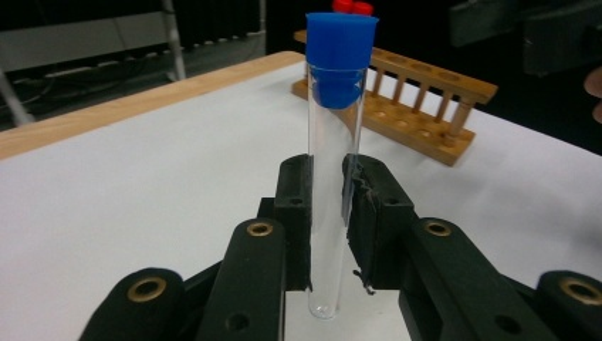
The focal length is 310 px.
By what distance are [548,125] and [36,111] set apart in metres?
2.045

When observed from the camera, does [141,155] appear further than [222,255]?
Yes

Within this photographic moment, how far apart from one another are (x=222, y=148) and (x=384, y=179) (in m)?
0.276

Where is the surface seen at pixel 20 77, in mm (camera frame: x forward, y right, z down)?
(1606, -1471, -492)

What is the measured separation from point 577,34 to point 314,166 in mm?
133

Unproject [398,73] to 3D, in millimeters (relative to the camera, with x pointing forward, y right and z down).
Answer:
(341, 107, -109)

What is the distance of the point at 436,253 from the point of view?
6.2cm

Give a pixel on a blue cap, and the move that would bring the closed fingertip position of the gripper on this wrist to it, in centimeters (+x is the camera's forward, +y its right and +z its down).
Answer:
[341, 49], offset (-5.5, -0.2, -3.1)

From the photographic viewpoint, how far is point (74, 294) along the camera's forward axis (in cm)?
20.3

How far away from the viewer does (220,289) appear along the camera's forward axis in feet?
0.177

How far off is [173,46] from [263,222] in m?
1.815

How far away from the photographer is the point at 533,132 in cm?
41.2

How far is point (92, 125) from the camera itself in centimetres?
38.7

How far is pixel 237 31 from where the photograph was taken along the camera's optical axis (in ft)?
7.874

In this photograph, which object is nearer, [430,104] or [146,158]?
[146,158]

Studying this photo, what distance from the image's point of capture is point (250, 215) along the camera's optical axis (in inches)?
10.52

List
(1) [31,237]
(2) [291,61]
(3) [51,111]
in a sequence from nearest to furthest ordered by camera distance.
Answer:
(1) [31,237], (2) [291,61], (3) [51,111]

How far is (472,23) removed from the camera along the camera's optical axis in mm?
201
